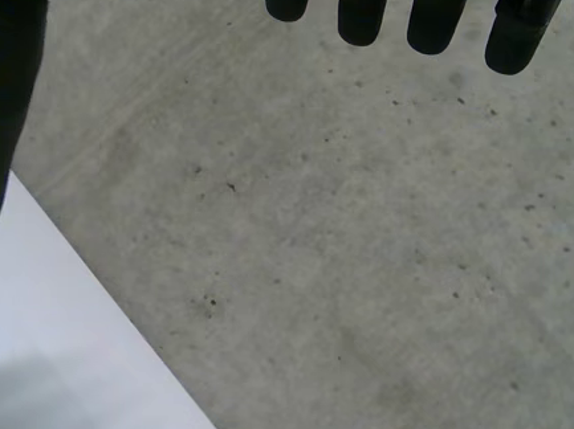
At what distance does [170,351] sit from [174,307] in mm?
44

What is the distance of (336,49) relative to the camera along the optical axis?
0.53m

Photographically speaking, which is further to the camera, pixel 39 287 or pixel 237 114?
pixel 237 114

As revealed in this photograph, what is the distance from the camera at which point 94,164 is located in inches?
21.36

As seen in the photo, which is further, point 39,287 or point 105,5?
point 105,5

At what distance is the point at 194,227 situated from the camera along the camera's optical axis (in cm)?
52.7

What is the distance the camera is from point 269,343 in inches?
20.11

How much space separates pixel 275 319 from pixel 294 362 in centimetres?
4.5

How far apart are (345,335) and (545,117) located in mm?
280

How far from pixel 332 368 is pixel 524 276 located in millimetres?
200

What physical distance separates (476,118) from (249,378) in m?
0.33

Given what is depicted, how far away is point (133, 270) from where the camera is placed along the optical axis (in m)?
0.53

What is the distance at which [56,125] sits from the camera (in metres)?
0.55

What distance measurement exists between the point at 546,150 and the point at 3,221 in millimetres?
500

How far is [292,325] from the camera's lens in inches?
20.09

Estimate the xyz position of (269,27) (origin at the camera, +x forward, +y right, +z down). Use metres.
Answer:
(0.535, -0.018, -0.190)

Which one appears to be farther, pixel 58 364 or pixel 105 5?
pixel 105 5

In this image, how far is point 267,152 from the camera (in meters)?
0.53

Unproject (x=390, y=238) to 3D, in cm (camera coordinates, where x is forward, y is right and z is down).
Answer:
(50.8, 9.9, 2.4)

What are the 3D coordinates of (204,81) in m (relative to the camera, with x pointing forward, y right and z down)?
(0.538, -0.085, -0.137)

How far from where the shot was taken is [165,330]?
52.1cm
